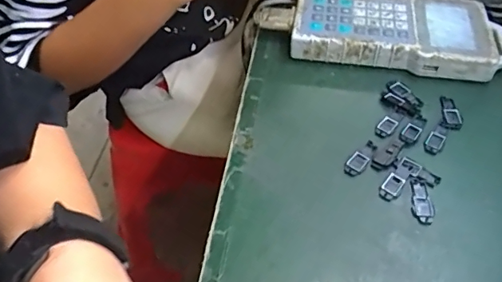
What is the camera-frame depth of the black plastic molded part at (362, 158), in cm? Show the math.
Opposite edges: (374, 144), (347, 174)
Physical size parallel to the image plane ≈ 3.4 cm
Size in the image = √((374 - 347)² + (174 - 144)²) = 40 px
Focal length ≈ 470 px
Distance = focal length × physical size / size in the image = 470 × 3.4 / 40 = 40.0 cm
